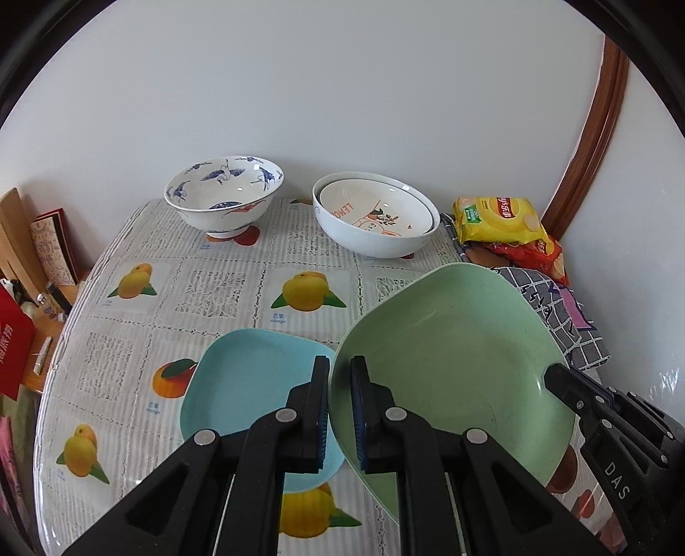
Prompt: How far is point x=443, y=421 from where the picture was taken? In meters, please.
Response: 0.133 meters

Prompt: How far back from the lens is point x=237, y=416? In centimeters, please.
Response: 21.1 centimeters

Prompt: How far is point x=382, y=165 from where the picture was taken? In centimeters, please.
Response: 44.4 centimeters

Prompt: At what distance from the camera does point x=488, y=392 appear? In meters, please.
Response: 0.142 meters

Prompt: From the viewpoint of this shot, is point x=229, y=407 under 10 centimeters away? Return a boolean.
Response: false

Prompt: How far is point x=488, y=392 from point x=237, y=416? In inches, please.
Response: 8.1 inches

